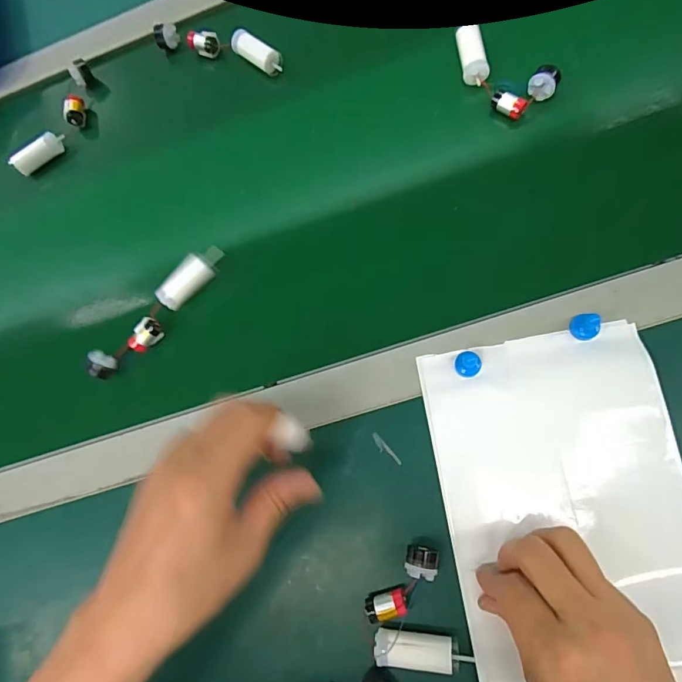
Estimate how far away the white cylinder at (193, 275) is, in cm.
38.9
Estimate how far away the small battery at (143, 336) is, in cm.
38.9
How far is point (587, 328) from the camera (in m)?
0.314
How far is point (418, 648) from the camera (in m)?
0.286
